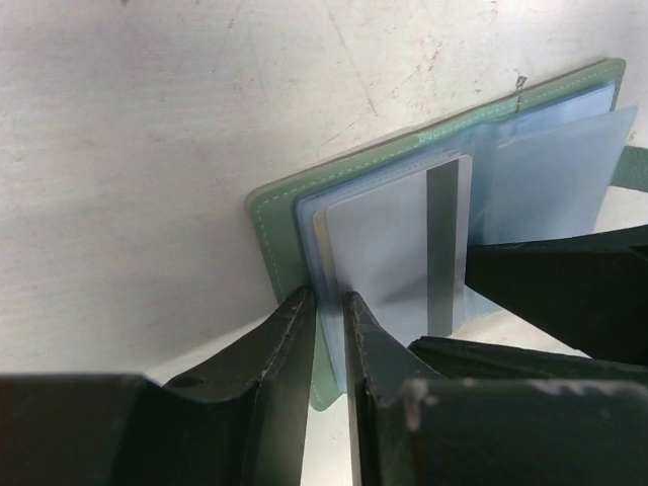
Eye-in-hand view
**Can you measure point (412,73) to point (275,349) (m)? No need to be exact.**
0.09 m

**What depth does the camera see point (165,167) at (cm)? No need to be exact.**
11 cm

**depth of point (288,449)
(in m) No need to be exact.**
0.09 m

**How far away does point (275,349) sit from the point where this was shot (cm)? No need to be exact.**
9 cm

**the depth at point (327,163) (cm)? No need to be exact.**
13 cm

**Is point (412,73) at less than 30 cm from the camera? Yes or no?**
yes

